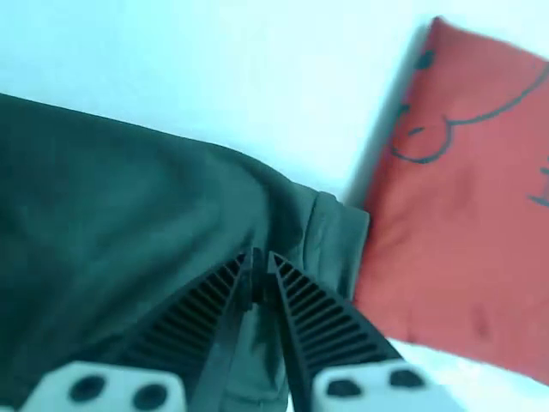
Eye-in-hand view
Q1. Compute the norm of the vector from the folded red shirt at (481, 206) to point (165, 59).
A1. 15.7 cm.

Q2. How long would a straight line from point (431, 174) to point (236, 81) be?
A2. 9.9 cm.

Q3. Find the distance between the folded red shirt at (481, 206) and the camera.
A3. 17.4 cm.

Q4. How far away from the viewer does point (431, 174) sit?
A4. 17.2 cm.

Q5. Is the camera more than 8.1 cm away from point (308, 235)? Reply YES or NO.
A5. YES.

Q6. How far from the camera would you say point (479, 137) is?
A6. 17.0 cm.

